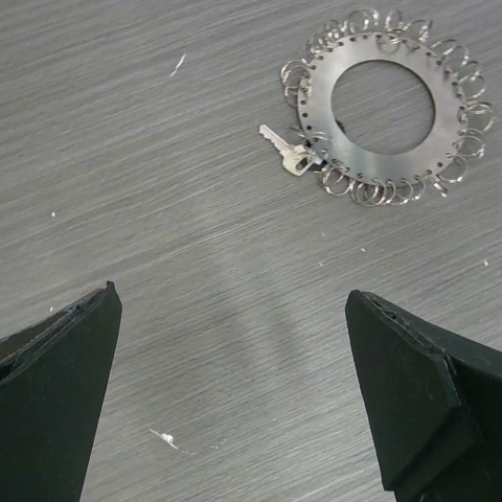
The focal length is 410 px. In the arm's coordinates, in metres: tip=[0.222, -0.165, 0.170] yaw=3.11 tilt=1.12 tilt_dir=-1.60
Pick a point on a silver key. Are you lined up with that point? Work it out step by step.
Silver key: pixel (298, 159)
Spot straight below the gripper: (235, 328)
Offset right in the picture ≈ 0.049 m
Offset up in the picture ≈ 0.131 m
Picture right, in the arm's axes = (cos(yaw), sin(yaw)) = (cos(3.11), sin(3.11)) = (-1.000, 0.032)
Picture up, in the arm's axes = (-sin(yaw), cos(yaw)) = (-0.032, -1.000)
Move = offset right × picture right + offset up × picture up = 0.049 × (-1.000, 0.032) + 0.131 × (-0.032, -1.000) = (-0.053, -0.129) m
Goal = tip + move = (0.222, -0.165) + (-0.053, -0.129) = (0.169, -0.294) m
Length of the move = √((-0.053)² + (-0.129)²) = 0.139 m
Lined up (within 0.02 m)? 0.139 ≥ 0.02, so no
